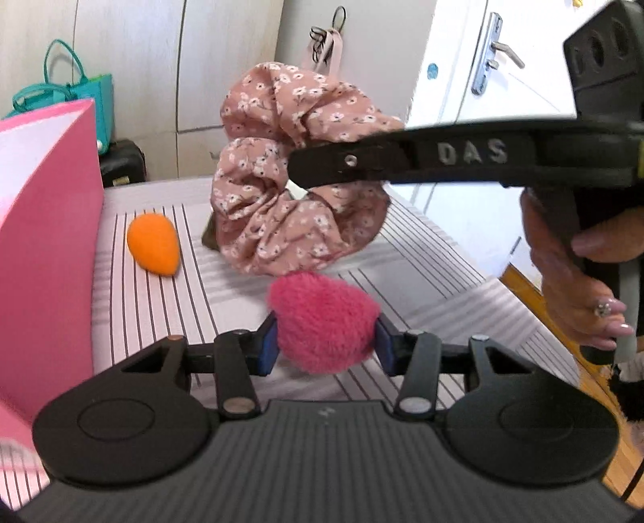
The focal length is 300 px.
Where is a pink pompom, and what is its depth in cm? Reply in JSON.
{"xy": [327, 318], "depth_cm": 12.7}
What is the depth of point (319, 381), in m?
0.16
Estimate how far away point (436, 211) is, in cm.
76.6
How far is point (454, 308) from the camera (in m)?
0.23
